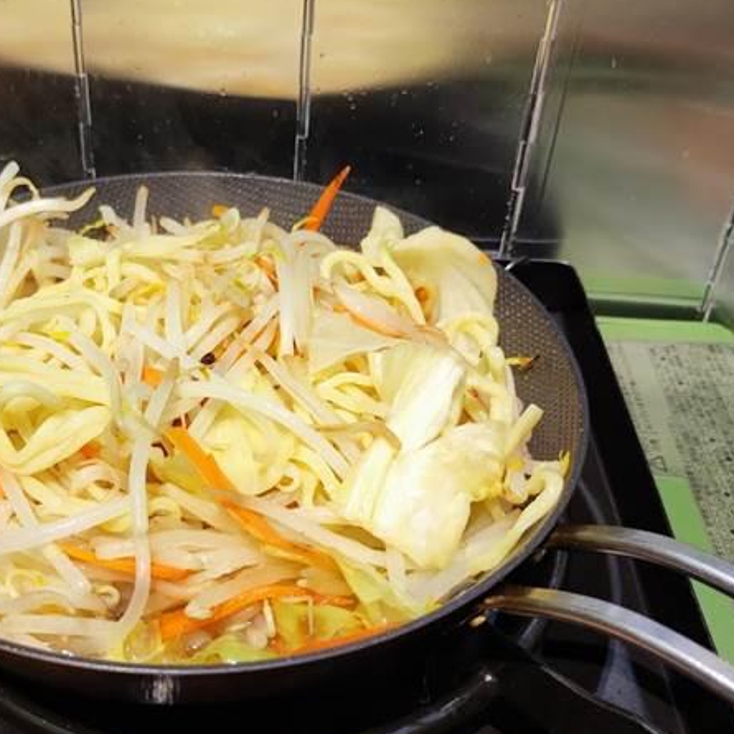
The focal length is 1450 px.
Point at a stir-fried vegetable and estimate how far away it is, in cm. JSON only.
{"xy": [185, 429], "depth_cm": 45.9}
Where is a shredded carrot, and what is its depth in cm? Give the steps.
Pixel: (235, 606)
Edge pixels: (159, 625), (352, 599)
Apparent size = √((352 − 159)² + (625 − 599)²) = 195 px
True size ≈ 5.8 cm
Distance = focal length × true size / apparent size = 1450 × 5.8 / 195 = 43.1 cm
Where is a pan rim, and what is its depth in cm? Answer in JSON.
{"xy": [195, 672], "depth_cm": 38.5}
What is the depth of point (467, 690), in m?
0.427
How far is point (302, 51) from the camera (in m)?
0.594
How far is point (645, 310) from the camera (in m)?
0.640
